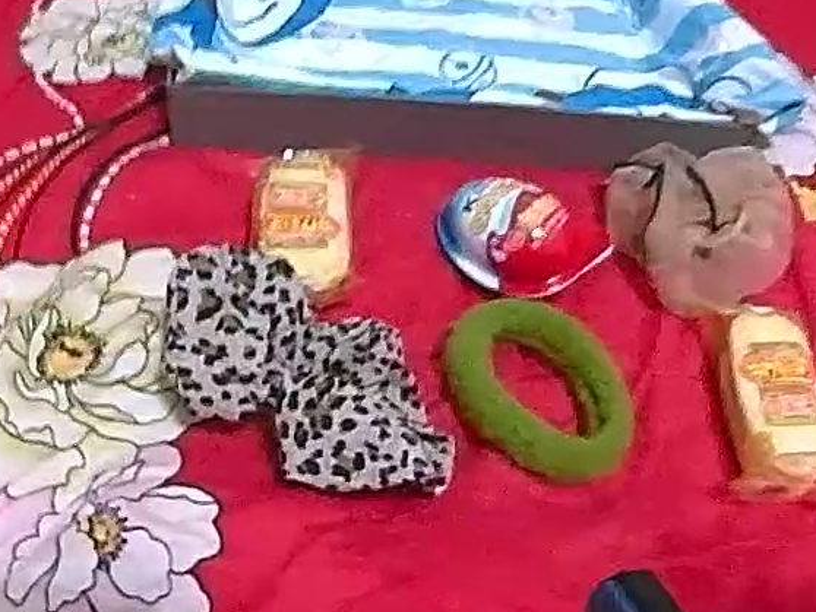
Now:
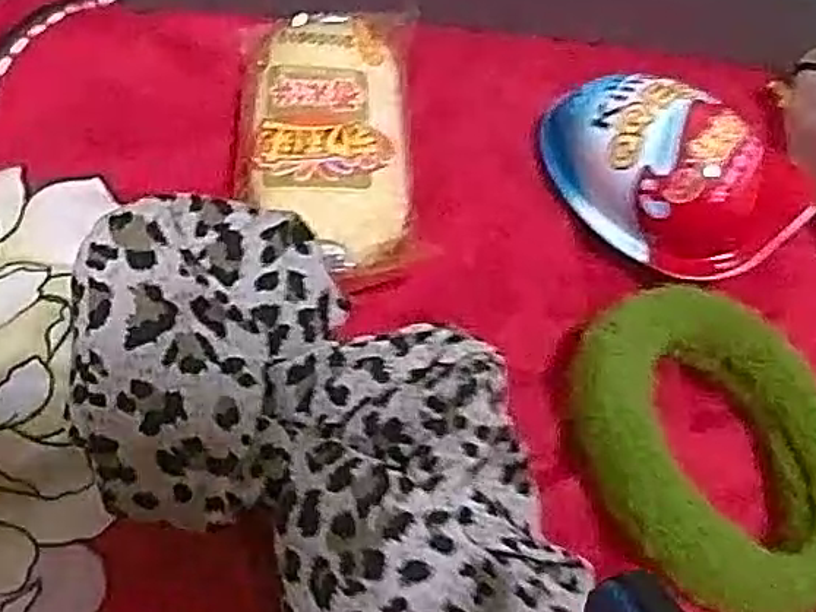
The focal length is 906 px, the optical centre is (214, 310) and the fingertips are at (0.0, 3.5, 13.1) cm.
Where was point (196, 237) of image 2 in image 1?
[232, 266]
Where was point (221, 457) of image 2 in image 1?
[247, 375]
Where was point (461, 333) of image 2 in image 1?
[375, 319]
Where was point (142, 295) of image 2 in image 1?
[205, 294]
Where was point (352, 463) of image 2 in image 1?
[314, 378]
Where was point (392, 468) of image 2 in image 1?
[336, 380]
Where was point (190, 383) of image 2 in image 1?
[230, 339]
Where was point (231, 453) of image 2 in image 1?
[252, 372]
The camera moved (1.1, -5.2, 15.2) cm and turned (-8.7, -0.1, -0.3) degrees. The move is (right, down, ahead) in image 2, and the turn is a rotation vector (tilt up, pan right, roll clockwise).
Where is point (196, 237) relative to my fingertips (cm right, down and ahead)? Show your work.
In image 1: (232, 266)
Lens distortion: small
With the camera's turn undone = (232, 266) rotated by (8.7, 0.1, 0.3) degrees = (235, 126)
Parallax in y = 126 - 237 = -111 px
Pixels from centre = 126 - 310 = -184 px
Depth = (focal length * move down - pixels from centre * move ahead) / parallax = (906 * (-5.2) - (-184) * 15.2) / (-111) = (-4711.2 - (-2796.8)) / (-111) = -1914.4 / (-111) = 17.2 cm
Right of the camera = (x - centre x) * depth / focal length = (196 - 214) * 17.2 / 906 = -0.3 cm
Down from the camera = (y - centre y) * depth / focal length = (237 - 310) * 17.2 / 906 = -1.4 cm
Offset = (right, down, depth) - fingertips = (-0.3, -1.4, 17.2) - (0.0, 3.5, 13.1) = (-0.3, -4.9, 4.1) cm
If I closed now, would that point be between the fingertips? no
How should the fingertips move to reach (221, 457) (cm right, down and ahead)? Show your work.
In image 1: (247, 375)
Lens distortion: small
With the camera's turn undone = (247, 375) rotated by (8.7, 0.1, 0.3) degrees = (249, 237)
Parallax in y = 237 - 457 = -220 px
Pixels from centre = 237 - 310 = -73 px
Depth = (focal length * move down - pixels from centre * move ahead) / parallax = (906 * (-5.2) - (-73) * 15.2) / (-220) = (-4711.2 - (-1109.6)) / (-220) = -3601.6 / (-220) = 16.4 cm
Right of the camera = (x - centre x) * depth / focal length = (221 - 214) * 16.4 / 906 = 0.1 cm
Down from the camera = (y - centre y) * depth / focal length = (457 - 310) * 16.4 / 906 = 2.7 cm
Offset = (right, down, depth) - fingertips = (0.1, 2.7, 16.4) - (0.0, 3.5, 13.1) = (0.1, -0.8, 3.3) cm
If I closed now, would that point be between the fingertips? no
